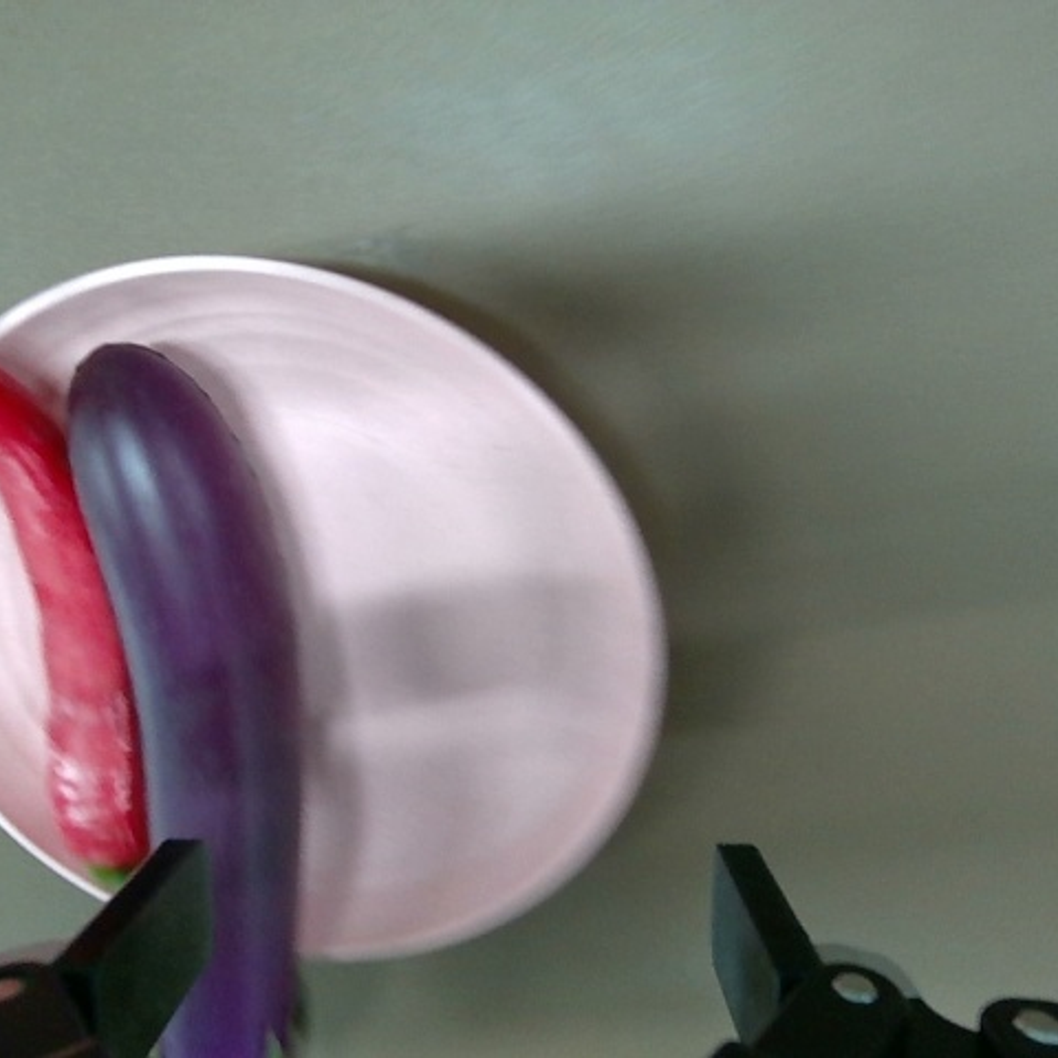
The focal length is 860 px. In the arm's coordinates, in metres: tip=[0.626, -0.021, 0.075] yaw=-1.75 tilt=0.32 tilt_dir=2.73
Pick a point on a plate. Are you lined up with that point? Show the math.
Plate: at (479, 616)
Spot straight below the gripper: (499, 663)
Offset right in the image ≈ -0.004 m
Offset up in the image ≈ 0.013 m
Image right, in the arm's axes = (cos(yaw), sin(yaw)) = (cos(-1.75), sin(-1.75)) = (-0.178, -0.984)
Image up, in the arm's axes = (-sin(yaw), cos(yaw)) = (0.984, -0.178)
Move = offset right × image right + offset up × image up = -0.004 × (-0.178, -0.984) + 0.013 × (0.984, -0.178) = (0.014, 0.002) m
New position = tip + move = (0.626, -0.021) + (0.014, 0.002) = (0.640, -0.019) m
Length of the move = √(0.014² + 0.002²) = 0.014 m
Lined up (within 0.02 m)? 0.014 < 0.02, so yes
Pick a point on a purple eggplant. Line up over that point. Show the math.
Purple eggplant: at (175, 512)
Spot straight below the gripper: (499, 663)
Offset right in the image ≈ -0.064 m
Offset up in the image ≈ 0.057 m
Image right, in the arm's axes = (cos(yaw), sin(yaw)) = (cos(-1.75), sin(-1.75)) = (-0.178, -0.984)
Image up, in the arm's axes = (-sin(yaw), cos(yaw)) = (0.984, -0.178)
Move = offset right × image right + offset up × image up = -0.064 × (-0.178, -0.984) + 0.057 × (0.984, -0.178) = (0.067, 0.053) m
New position = tip + move = (0.626, -0.021) + (0.067, 0.053) = (0.693, 0.032) m
Length of the move = √(0.067² + 0.053²) = 0.085 m
Lined up to begin with (within 0.02 m)? 0.085 ≥ 0.02, so no
